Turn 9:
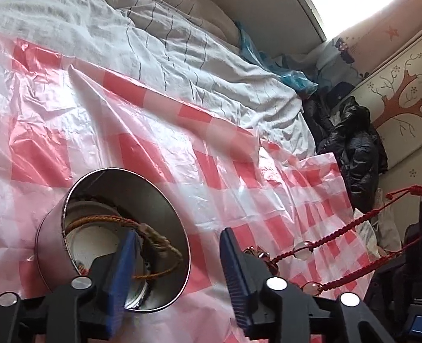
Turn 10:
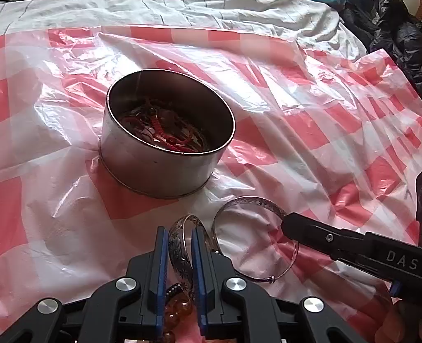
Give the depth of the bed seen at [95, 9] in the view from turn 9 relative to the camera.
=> Estimated at 349 mm.
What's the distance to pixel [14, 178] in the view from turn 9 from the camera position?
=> Somewhere near 134 mm.
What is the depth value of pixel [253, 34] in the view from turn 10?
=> I'd estimate 380 mm.
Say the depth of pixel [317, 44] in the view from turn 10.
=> 645 mm from the camera.
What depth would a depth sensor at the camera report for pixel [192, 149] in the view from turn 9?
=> Maybe 330 mm.
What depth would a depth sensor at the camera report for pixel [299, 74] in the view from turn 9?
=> That's 1110 mm.
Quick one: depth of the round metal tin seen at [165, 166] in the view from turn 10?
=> Roughly 160 mm from the viewpoint.
